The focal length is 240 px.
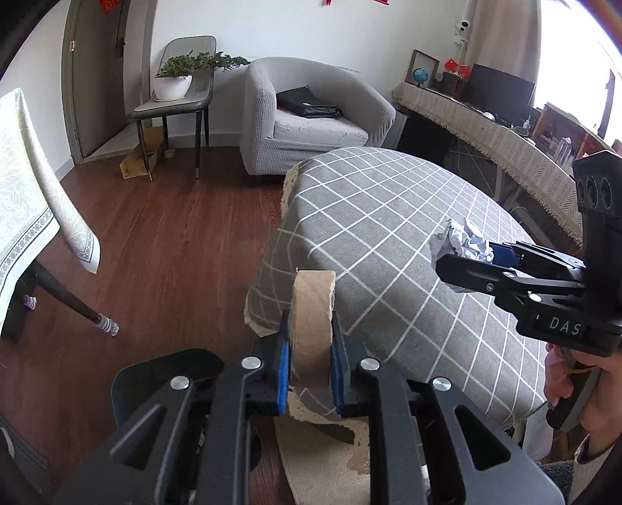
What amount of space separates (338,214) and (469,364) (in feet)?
0.608

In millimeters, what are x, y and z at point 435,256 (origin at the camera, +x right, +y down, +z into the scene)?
(89, -1, 150)

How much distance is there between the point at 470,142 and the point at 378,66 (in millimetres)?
880

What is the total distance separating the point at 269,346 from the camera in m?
0.090

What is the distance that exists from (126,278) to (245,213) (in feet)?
1.919

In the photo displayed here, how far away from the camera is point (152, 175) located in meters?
1.139

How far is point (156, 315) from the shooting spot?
62.9cm

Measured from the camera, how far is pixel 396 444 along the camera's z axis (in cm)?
4.2

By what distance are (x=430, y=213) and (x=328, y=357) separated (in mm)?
261

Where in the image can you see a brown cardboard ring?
(313, 315)

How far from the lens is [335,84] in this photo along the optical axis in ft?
3.785

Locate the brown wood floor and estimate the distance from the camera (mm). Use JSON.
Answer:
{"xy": [163, 249], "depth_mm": 809}

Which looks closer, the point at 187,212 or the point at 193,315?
the point at 193,315

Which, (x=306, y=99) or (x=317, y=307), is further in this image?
(x=306, y=99)

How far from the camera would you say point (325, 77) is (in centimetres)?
116.0

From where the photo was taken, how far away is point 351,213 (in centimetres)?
24.2

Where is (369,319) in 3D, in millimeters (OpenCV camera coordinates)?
(42, 43, 159)

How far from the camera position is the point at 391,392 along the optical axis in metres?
0.061

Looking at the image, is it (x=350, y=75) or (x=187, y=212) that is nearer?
(x=187, y=212)
